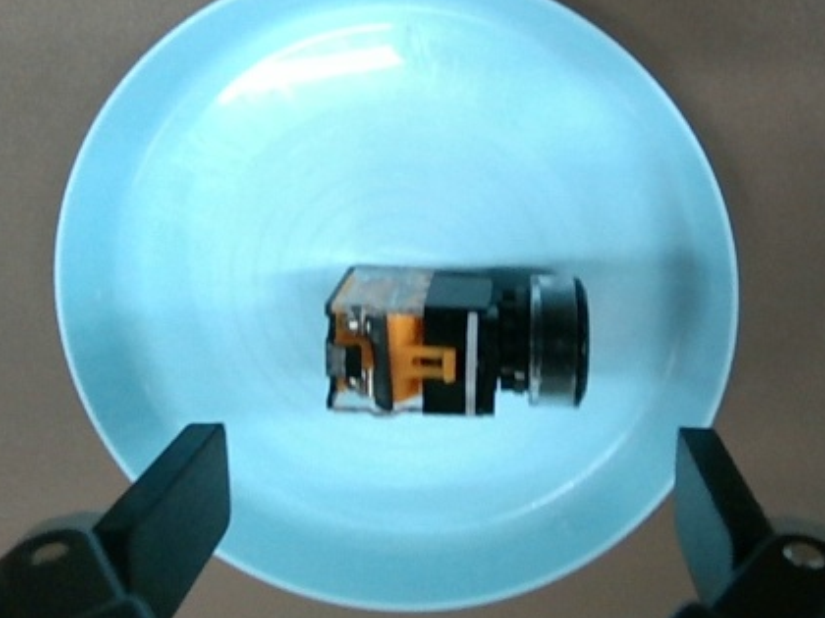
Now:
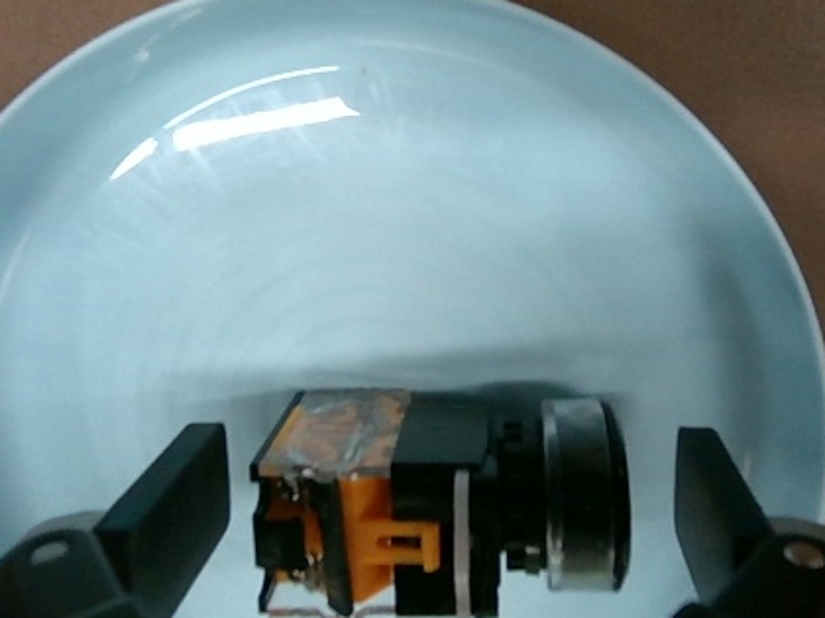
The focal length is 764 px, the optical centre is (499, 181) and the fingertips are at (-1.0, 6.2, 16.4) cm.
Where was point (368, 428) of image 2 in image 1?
[404, 289]
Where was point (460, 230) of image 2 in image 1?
[475, 150]
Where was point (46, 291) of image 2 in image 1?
[166, 184]
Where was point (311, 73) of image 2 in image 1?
[370, 29]
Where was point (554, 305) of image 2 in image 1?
[542, 208]
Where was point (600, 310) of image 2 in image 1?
[575, 214]
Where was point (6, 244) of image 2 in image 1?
[139, 149]
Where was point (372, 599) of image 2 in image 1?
[406, 401]
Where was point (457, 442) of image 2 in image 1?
[470, 295]
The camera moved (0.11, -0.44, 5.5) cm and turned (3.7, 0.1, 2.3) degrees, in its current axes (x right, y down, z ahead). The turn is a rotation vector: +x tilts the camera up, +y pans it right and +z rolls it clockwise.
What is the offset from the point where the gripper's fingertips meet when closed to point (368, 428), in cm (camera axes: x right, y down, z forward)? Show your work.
Same point in image 1: (404, 289)
Lens distortion: small
Corrected for the turn = (404, 289) rotated by (-3.7, -0.1, -2.3) degrees = (407, 344)
Disparity in y = 344 - 428 = -84 px
Pixels from centre = 344 - 181 = 163 px
Depth = (focal length · move down - pixels from centre · move ahead) / disparity = (764 · (-0.44) - 163 · 5.5) / (-84) = (-336.16 - 896.5) / (-84) = -1232.66 / (-84) = 14.7 cm
Right of the camera = (x - centre x) · depth / focal length = (368 - 499) · 14.7 / 764 = -2.5 cm
Down from the camera = (y - centre y) · depth / focal length = (428 - 181) · 14.7 / 764 = 4.8 cm
Offset = (right, down, depth) - fingertips = (-2.5, 4.8, 14.7) - (-1.0, 6.2, 16.4) = (-1.5, -1.4, -1.7) cm
Would closing now pinch that exact spot? maybe
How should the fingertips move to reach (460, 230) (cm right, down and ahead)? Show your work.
Same point in image 1: (475, 150)
Lens distortion: small
Corrected for the turn = (475, 150) rotated by (-3.7, -0.1, -2.3) degrees = (473, 200)
Disparity in y = 200 - 230 = -30 px
Pixels from centre = 200 - 181 = 19 px
Depth = (focal length · move down - pixels from centre · move ahead) / disparity = (764 · (-0.44) - 19 · 5.5) / (-30) = (-336.16 - 104.5) / (-30) = -440.66 / (-30) = 14.7 cm
Right of the camera = (x - centre x) · depth / focal length = (460 - 499) · 14.7 / 764 = -0.8 cm
Down from the camera = (y - centre y) · depth / focal length = (230 - 181) · 14.7 / 764 = 0.9 cm
Offset = (right, down, depth) - fingertips = (-0.8, 0.9, 14.7) - (-1.0, 6.2, 16.4) = (0.2, -5.3, -1.7) cm
Would closing now pinch that exact spot? no
